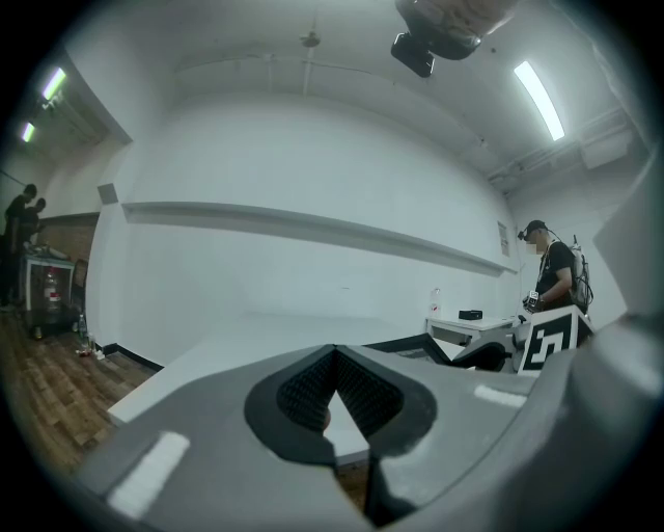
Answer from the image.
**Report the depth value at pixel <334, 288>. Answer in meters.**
1.161 m

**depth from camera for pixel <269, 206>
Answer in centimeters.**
100.5 cm

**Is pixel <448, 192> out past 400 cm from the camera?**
no

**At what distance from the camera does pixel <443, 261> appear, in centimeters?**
142.5 cm

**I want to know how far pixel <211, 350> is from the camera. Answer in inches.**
13.9 in

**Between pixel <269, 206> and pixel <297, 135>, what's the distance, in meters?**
0.734 m

